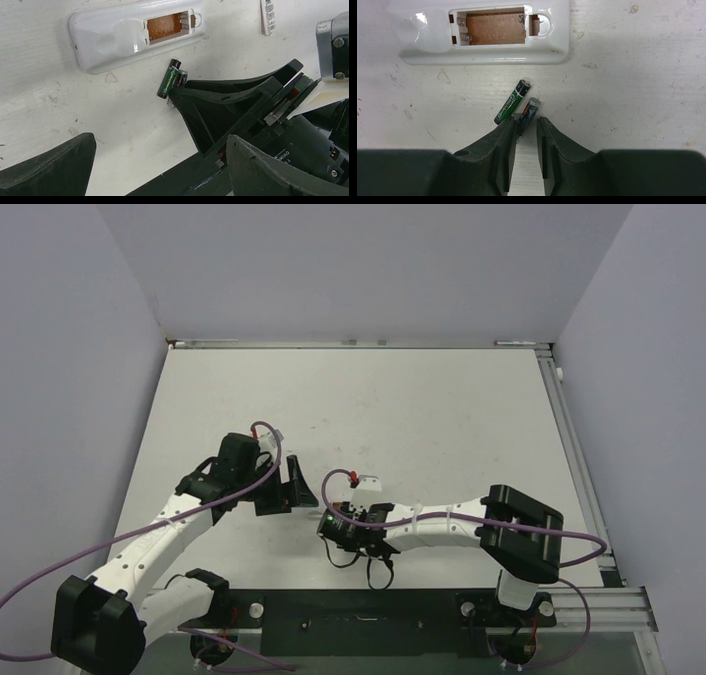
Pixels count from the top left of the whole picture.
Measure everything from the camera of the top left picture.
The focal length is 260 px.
Along where the gripper points, the separation between its tips and the white bar at (114, 38) is 88 mm.
Lining my fingers up with the white bar at (114, 38) takes a sideways move of 38 mm to the left.
